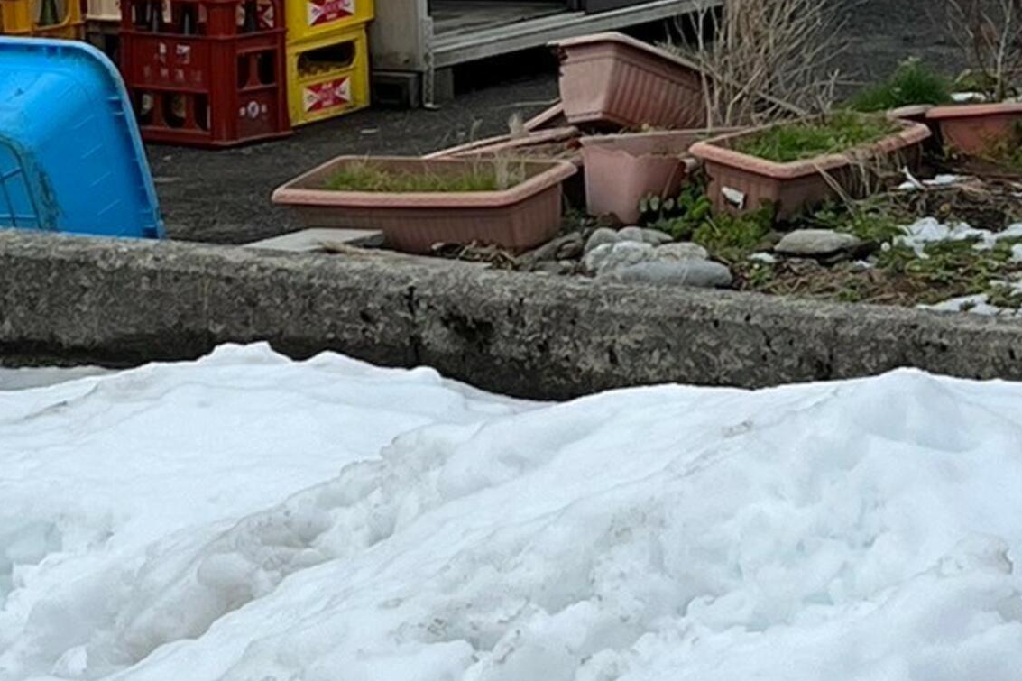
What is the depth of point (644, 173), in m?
8.594
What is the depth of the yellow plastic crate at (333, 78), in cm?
1079.7
